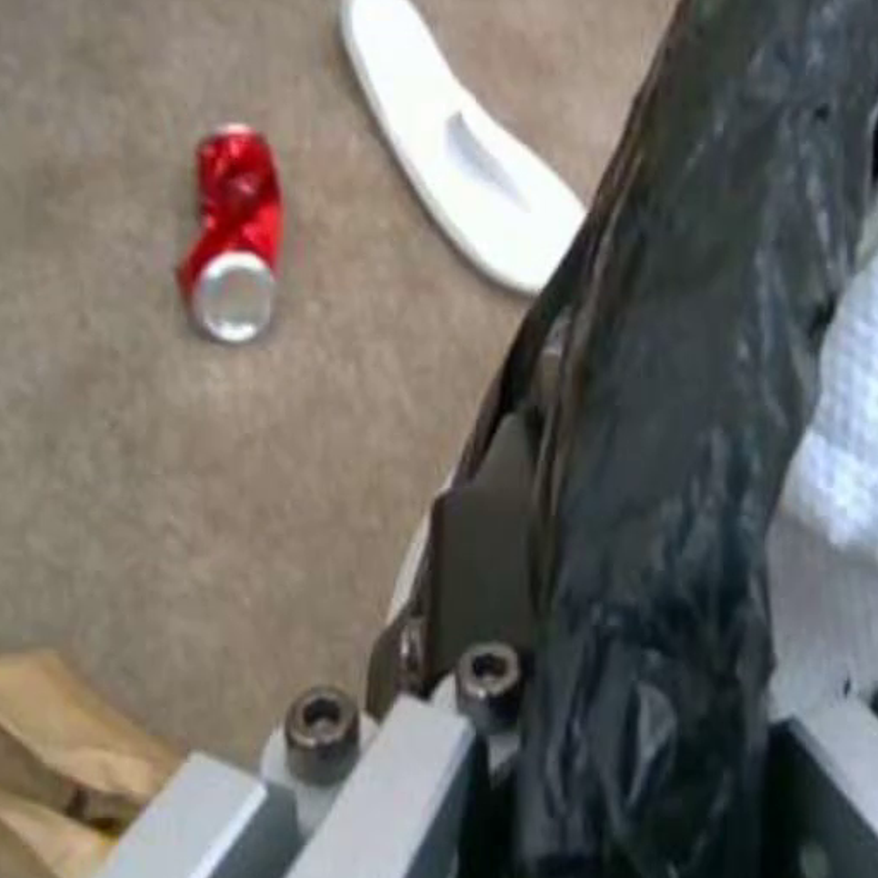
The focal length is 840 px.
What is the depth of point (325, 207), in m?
0.631
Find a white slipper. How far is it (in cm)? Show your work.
Location: (490, 193)
Endpoints: (406, 172), (481, 108)
Span in the image = sqrt((481 - 406)^2 + (172 - 108)^2) = 99 px
Physical span: about 7.3 cm
Distance = focal length * physical span / span in the image = 840 * 7.3 / 99 = 61.9 cm
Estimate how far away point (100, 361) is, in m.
0.535
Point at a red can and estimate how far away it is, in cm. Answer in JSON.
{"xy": [227, 279], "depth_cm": 54.0}
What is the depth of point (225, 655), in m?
0.483
